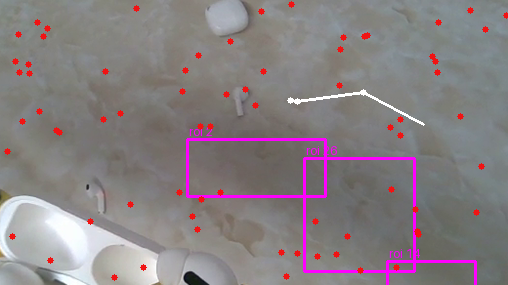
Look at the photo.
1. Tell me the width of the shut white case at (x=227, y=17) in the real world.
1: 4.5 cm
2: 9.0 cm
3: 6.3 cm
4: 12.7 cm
1: 4.5 cm
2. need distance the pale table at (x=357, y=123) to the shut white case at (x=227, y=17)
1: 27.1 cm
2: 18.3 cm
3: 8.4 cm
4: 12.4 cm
2: 18.3 cm
